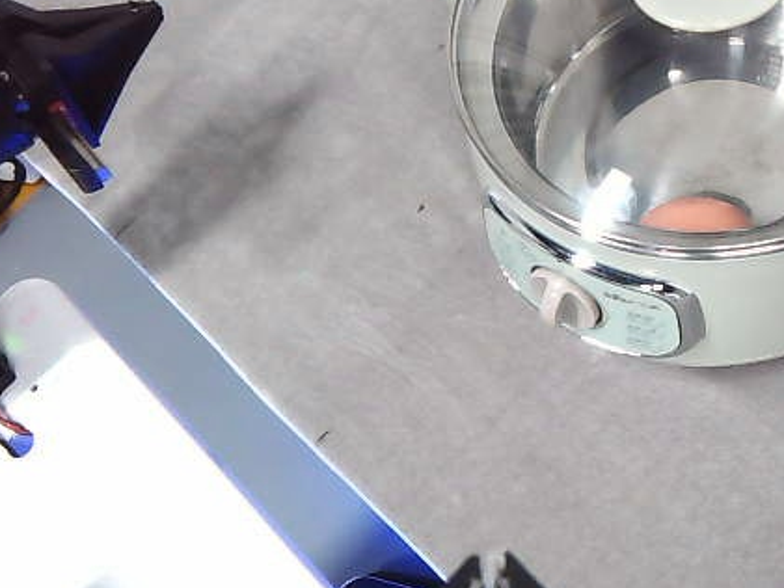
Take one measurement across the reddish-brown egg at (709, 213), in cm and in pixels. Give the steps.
Actual size ≈ 5.1 cm
Opposite edges: (648, 213), (745, 213)
Size in the image = 745 - 648 = 97 px
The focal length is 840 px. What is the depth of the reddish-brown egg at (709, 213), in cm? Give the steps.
Depth = focal length · actual size / size in the image = 840 · 5.1 / 97 = 44.2 cm
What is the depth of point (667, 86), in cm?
48.5
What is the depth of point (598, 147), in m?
0.484
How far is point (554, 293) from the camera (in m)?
0.384
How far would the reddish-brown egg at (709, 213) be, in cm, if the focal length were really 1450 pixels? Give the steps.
Depth = focal length · actual size / size in the image = 1450 · 5.1 / 97 = 76.2 cm
